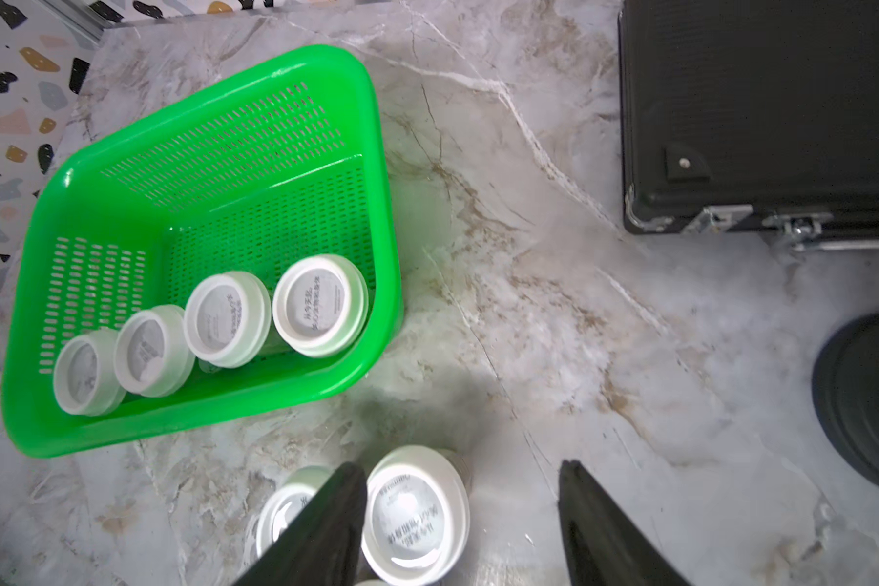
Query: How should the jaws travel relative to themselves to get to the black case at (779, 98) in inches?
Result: right: 8 inches; up: 4 inches; forward: 7 inches
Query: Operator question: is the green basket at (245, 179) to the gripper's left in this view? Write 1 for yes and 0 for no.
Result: 1
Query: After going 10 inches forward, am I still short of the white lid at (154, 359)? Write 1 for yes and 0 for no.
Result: 0
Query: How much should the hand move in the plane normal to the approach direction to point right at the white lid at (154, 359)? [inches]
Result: left: 10 inches; down: 3 inches
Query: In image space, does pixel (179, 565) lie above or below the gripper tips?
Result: below
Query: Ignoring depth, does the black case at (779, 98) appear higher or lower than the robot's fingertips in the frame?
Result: higher
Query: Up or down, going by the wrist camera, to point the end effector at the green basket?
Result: up
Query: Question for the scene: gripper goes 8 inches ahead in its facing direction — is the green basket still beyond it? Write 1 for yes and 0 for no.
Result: 1
